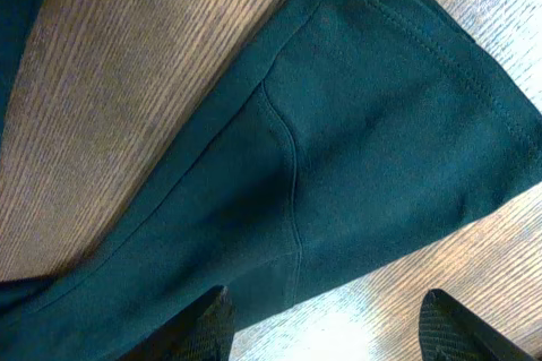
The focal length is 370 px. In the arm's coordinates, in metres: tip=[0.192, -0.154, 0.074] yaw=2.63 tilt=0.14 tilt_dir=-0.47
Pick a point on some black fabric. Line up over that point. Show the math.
Black fabric: pixel (366, 135)
Going straight down, the gripper lands at: (352, 171)
Gap right in the image ≈ 0.005 m
Gap up in the image ≈ 0.018 m
Image right, in the arm's axes = (cos(yaw), sin(yaw)) = (cos(2.63), sin(2.63)) = (-0.872, 0.490)
Image up, in the arm's axes = (-sin(yaw), cos(yaw)) = (-0.490, -0.872)
Move = gap right × image right + gap up × image up = 0.005 × (-0.872, 0.490) + 0.018 × (-0.490, -0.872) = (-0.013, -0.013) m
Target = tip + move = (0.192, -0.154) + (-0.013, -0.013) = (0.179, -0.167) m
Length of the move = √((-0.013)² + (-0.013)²) = 0.018 m
Lined up to begin with (within 0.02 m)? 0.018 < 0.02, so yes
